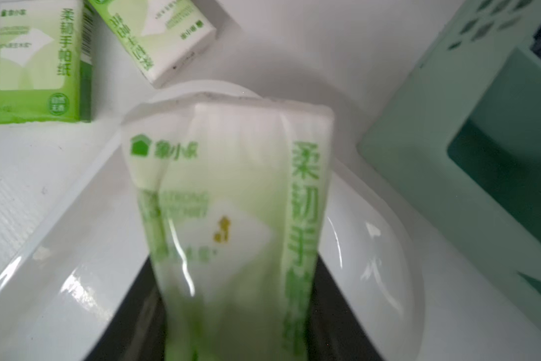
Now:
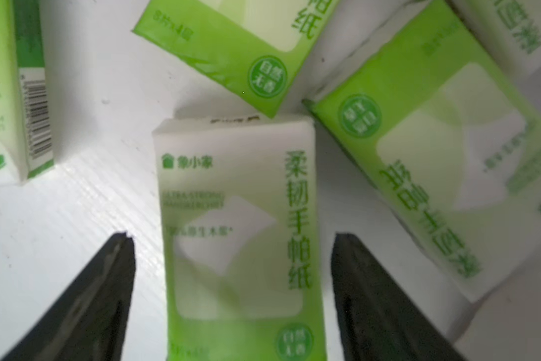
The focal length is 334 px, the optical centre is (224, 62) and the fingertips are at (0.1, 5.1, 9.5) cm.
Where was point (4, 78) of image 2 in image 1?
out of view
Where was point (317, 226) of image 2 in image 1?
[77, 46]
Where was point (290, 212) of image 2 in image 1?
[61, 36]
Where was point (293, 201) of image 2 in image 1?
[63, 31]
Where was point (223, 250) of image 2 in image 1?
[25, 55]
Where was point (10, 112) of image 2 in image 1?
out of view
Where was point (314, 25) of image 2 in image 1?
out of view
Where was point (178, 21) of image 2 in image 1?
out of view
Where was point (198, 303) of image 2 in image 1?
[9, 82]
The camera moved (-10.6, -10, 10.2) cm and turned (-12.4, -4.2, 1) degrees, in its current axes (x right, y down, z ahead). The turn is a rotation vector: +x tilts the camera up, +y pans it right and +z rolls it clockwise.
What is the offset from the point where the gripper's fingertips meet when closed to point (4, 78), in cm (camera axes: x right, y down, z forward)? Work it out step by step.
Same point in image 1: out of view, so can't triangulate
Depth by eye ≈ 10.7 cm
Right of the camera = (x - centre x) * depth / focal length = (4 - 224) * 10.7 / 334 = -7.0 cm
Down from the camera = (y - centre y) * depth / focal length = (78 - 62) * 10.7 / 334 = 0.5 cm
Offset = (right, down, depth) - fingertips = (-7.0, 0.5, 10.7) - (0.1, 5.1, 9.5) = (-7.1, -4.6, 1.2) cm
Between the fingers? no
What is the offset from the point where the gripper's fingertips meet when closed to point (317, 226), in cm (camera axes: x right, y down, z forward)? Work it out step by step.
Same point in image 1: (77, 46)
Lens distortion: small
Without the rotation = (77, 46) rotated by (12.4, 4.2, -1) degrees = (100, -24)
Parallax in y = -24 - 226 = -250 px
Pixels from centre = -24 - 62 = -86 px
Depth = (focal length * move down - pixels from centre * move ahead) / parallax = (334 * (-10) - (-86) * 10.2) / (-250) = (-3340 - (-877.2)) / (-250) = -2462.8 / (-250) = 9.9 cm
Right of the camera ≈ 2.8 cm
Down from the camera ≈ 4.5 cm
Offset = (right, down, depth) - fingertips = (2.8, 4.5, 9.9) - (0.1, 5.1, 9.5) = (2.7, -0.6, 0.4) cm
Between the fingers? maybe
